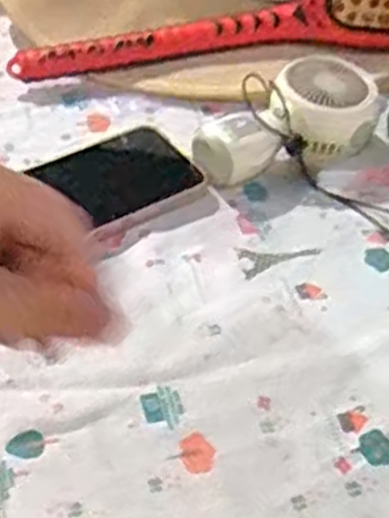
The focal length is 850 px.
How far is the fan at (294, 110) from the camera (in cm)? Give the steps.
Opposite edges: (191, 158), (378, 89)
Physical size ≈ 13.2 cm
Apparent size = √((378 - 191)² + (158 - 89)²) = 199 px
Depth = focal length × physical size / apparent size = 850 × 13.2 / 199 = 56.4 cm
